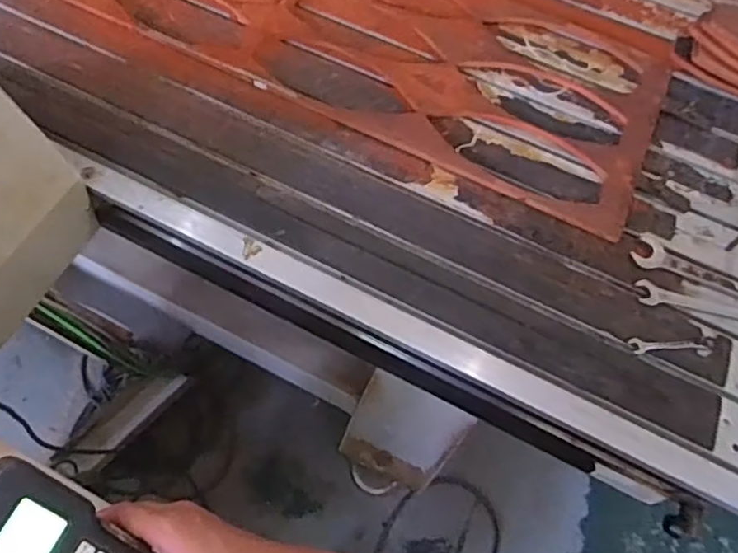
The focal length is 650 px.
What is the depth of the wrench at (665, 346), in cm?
93.3
